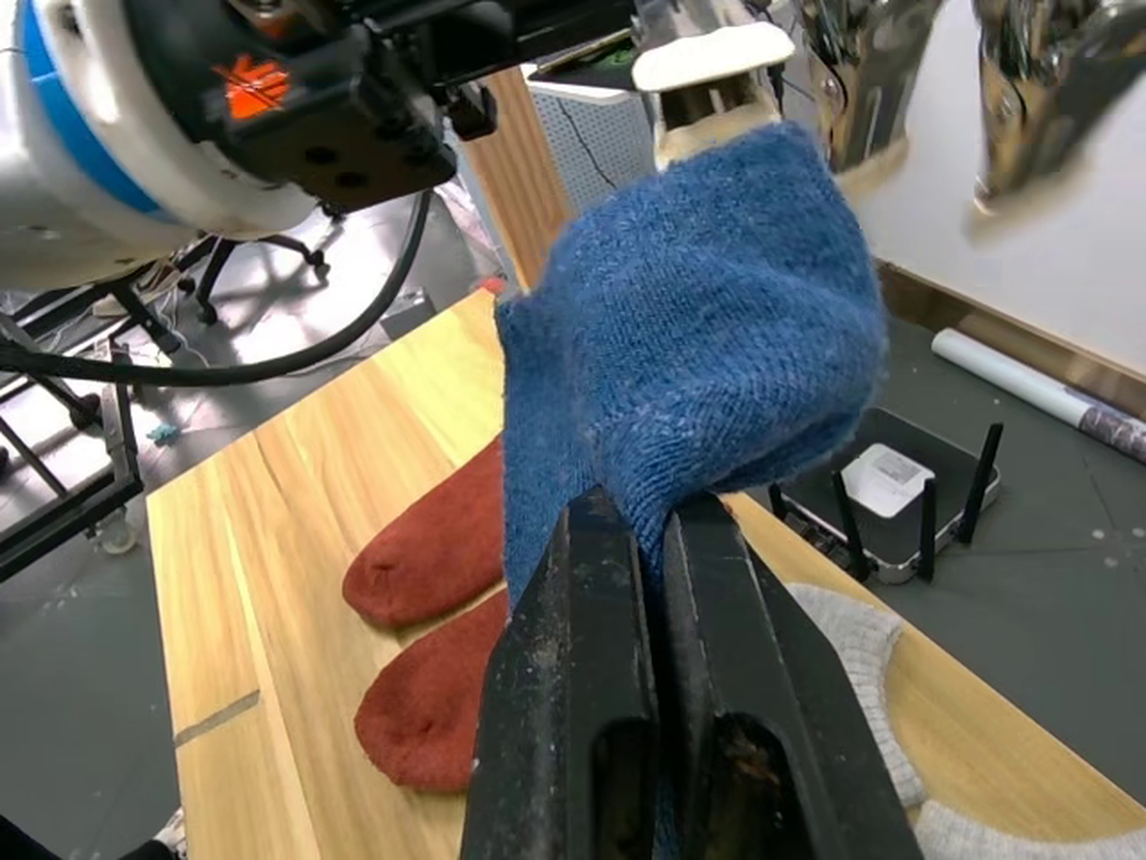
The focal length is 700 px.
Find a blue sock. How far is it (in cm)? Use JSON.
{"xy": [693, 350], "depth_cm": 9.4}
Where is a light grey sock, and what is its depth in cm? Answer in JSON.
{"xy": [862, 631], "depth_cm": 27.5}
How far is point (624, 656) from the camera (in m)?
0.062
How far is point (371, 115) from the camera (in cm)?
12.2
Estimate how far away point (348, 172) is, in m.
0.138
